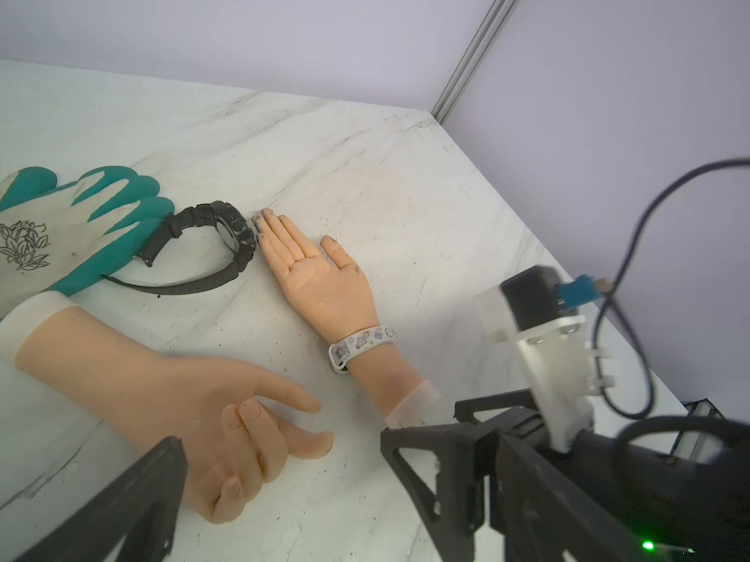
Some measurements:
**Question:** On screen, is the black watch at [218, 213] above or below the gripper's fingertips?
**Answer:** above

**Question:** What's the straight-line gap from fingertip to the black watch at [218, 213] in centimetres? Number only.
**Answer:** 25.3

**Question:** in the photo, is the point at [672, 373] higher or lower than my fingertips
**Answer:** higher

